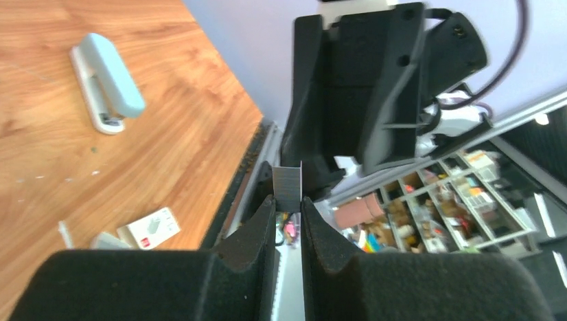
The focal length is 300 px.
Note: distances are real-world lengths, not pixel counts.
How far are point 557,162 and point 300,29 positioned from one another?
5.26 metres

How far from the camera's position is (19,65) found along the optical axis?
27.0 cm

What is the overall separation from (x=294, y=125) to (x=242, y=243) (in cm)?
9.6

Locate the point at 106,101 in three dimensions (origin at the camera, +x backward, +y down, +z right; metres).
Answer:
(-0.315, -0.062, -0.187)

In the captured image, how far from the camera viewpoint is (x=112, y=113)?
310 millimetres

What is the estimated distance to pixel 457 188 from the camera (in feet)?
14.36

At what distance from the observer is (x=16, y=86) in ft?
0.85

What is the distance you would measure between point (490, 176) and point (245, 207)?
496.6 cm

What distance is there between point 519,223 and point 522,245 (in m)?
0.27

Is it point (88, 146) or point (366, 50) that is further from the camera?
point (88, 146)

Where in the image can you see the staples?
(287, 185)

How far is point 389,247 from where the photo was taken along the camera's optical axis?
14.472ft

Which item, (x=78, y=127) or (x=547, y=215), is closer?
(x=78, y=127)

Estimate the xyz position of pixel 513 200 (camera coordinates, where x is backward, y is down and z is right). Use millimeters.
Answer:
(-4137, 571, 3299)

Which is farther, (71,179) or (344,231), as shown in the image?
(344,231)

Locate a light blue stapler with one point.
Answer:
(106,81)

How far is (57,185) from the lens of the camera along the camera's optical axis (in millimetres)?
250

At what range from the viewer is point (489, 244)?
12.361 ft

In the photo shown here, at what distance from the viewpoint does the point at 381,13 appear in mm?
200
